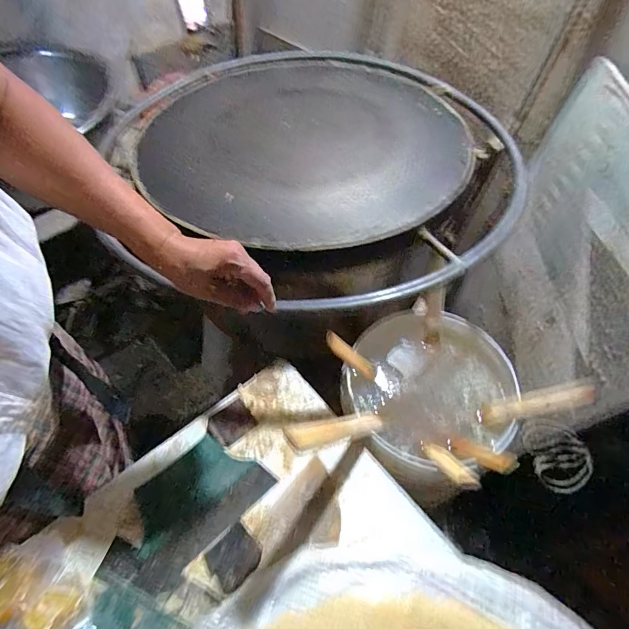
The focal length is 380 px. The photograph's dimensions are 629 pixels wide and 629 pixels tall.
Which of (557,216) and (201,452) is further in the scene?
(557,216)

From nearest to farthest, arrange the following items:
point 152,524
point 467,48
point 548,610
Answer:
point 548,610, point 152,524, point 467,48

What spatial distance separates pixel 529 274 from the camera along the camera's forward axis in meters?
0.86

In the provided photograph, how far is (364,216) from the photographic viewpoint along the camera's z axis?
0.58 metres

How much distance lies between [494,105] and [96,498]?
1140 millimetres

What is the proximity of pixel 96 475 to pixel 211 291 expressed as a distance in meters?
0.40

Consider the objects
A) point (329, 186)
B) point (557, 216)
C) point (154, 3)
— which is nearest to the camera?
point (329, 186)

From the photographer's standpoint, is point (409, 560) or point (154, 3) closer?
point (409, 560)

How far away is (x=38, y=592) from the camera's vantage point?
1.521 ft

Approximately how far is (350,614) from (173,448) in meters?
0.33

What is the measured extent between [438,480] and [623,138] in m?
0.64

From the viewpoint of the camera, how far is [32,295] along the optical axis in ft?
0.92

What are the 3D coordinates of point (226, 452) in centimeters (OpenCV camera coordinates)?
(-13.4, 20.8, 57.8)

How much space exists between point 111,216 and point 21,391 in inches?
7.51

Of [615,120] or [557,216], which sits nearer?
[615,120]

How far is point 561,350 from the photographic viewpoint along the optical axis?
717 millimetres

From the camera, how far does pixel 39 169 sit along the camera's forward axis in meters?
0.36

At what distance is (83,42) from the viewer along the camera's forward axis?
3.681ft

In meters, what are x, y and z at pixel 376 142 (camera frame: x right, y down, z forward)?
(0.121, -0.334, 0.743)

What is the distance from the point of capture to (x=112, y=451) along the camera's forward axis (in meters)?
0.69

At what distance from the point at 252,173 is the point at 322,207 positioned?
0.16 meters

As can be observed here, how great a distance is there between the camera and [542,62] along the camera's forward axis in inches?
30.85

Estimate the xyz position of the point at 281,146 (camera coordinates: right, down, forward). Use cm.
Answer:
(-6.4, -32.6, 74.1)
